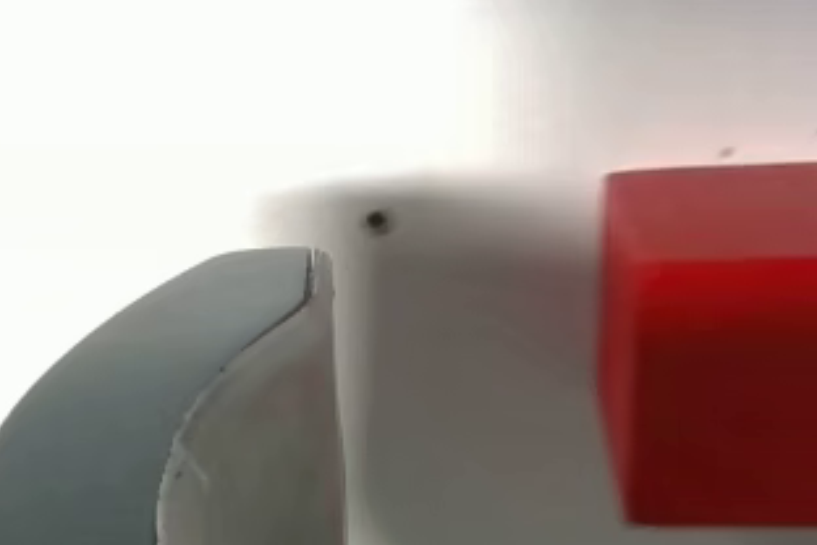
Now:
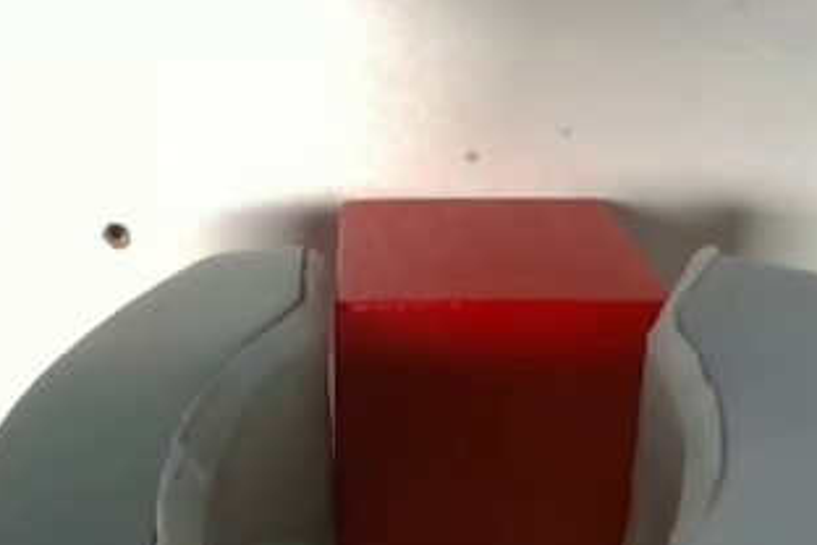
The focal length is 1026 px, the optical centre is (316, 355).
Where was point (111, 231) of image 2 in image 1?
[371, 221]
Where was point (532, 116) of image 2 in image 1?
[786, 110]
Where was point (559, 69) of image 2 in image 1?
[816, 66]
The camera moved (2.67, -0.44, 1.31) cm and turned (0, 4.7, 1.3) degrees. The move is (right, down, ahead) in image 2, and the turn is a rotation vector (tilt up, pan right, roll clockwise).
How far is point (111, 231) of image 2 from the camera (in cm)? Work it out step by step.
Match in image 1: (371, 221)
Lens distortion: small
Without the rotation = (371, 221) rotated by (0, -4.7, -1.3) degrees = (284, 221)
Disparity in x = 284 − 111 = 173 px
Pixels from centre = 284 − 316 = -32 px
Depth = (focal length × move right − pixels from centre × move ahead) ÷ disparity = (1026 × 2.67 − (-32) × 1.31) ÷ 173 = (2739.42 − (-41.92)) ÷ 173 = 2781.34 ÷ 173 = 16.1 cm
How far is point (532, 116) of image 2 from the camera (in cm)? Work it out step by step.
Match in image 1: (786, 110)
Lens distortion: small
Without the rotation = (786, 110) rotated by (0, -4.7, -1.3) degrees = (682, 109)
Disparity in x = 682 − 532 = 150 px
Pixels from centre = 682 − 316 = 366 px
Depth = (focal length × move right − pixels from centre × move ahead) ÷ disparity = (1026 × 2.67 − 366 × 1.31) ÷ 150 = (2739.42 − 479.46) ÷ 150 = 2259.96 ÷ 150 = 15.1 cm
